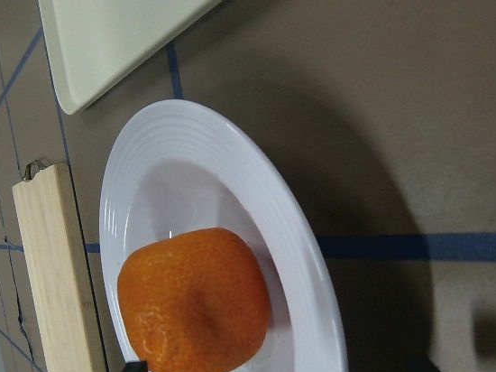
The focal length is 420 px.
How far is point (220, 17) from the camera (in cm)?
21.8
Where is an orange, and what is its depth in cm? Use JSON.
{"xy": [192, 292], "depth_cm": 17.5}
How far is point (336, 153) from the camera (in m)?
0.174
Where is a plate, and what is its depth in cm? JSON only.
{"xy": [184, 171], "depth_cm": 22.3}
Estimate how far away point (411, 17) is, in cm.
14.2
